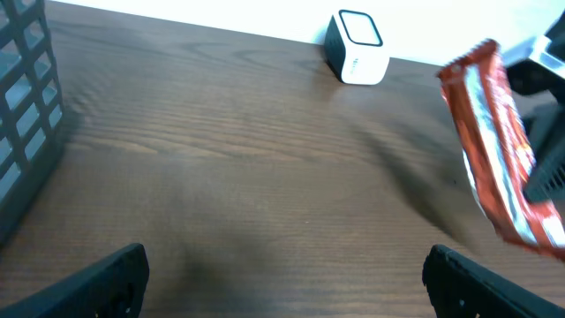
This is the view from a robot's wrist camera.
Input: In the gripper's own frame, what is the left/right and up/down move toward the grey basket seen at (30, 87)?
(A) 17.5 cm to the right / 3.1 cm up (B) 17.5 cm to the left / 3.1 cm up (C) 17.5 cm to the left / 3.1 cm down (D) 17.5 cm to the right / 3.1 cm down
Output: B
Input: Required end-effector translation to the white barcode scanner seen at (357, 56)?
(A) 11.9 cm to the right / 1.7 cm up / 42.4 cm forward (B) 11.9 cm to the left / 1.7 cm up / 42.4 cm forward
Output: A
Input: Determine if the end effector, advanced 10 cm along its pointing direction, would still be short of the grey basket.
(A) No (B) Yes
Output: B
